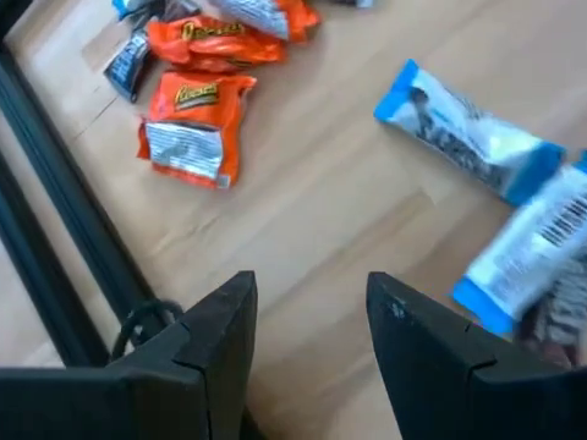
Prompt: Roughly how far is pixel (x=550, y=28) from the orange wrappers located at (x=196, y=120) in the actual scene?
a. 381 mm b. 197 mm
Response: b.

Prompt: how about the orange wrappers located at (x=196, y=120), is it farther than 100 mm from the camera
a. No b. Yes
Response: b.

Prompt: which one is more distant pixel (x=550, y=28) or pixel (x=121, y=350)
a. pixel (x=550, y=28) b. pixel (x=121, y=350)
Response: b.

Prompt: For the log: distance between the black frame rail located at (x=31, y=247) and pixel (x=473, y=95)?
a. 658 mm b. 303 mm c. 64 mm d. 139 mm
Response: b.

Prompt: What is the true 3D distance from pixel (x=121, y=350) to pixel (x=82, y=121)?
a. 170 mm b. 265 mm c. 413 mm
Response: a.

Prompt: I want to know how far pixel (x=473, y=95) is from the camera.
a. 211 mm b. 388 mm
Response: a.

Prompt: farther from camera: pixel (x=120, y=346) than pixel (x=82, y=121)?
a. Yes b. No
Response: b.

Prompt: Looking at this photo, what's the depth of the black frame rail located at (x=31, y=247)?
a. 276 mm b. 523 mm
Response: a.

